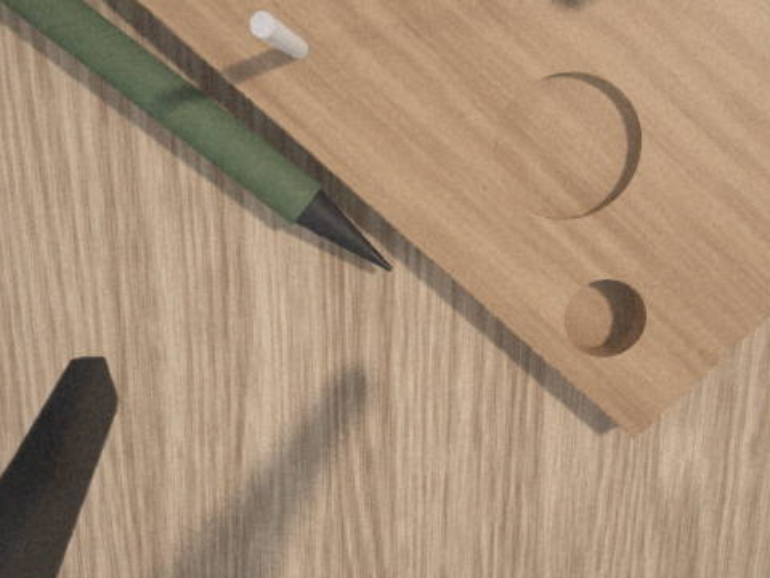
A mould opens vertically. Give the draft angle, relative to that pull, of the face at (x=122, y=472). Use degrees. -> 90
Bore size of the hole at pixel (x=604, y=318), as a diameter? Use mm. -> 19
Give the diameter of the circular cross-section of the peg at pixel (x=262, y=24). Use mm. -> 4
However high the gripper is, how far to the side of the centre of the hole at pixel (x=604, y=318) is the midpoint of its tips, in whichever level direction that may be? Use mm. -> 45
